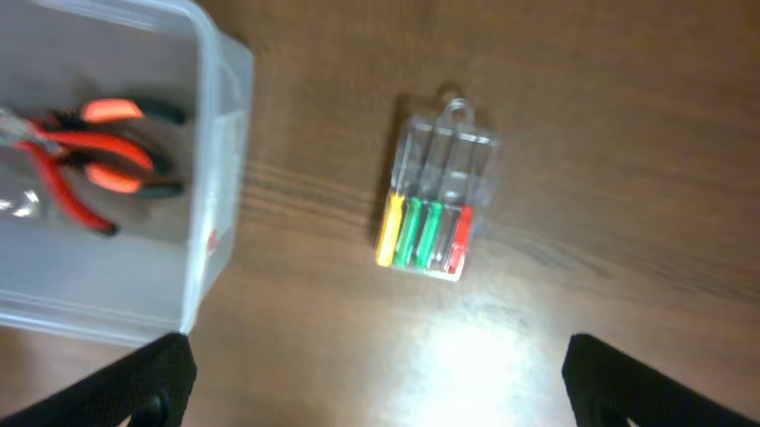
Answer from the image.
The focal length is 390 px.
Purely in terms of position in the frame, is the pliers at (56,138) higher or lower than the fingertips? Higher.
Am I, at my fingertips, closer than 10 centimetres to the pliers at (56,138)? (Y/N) N.
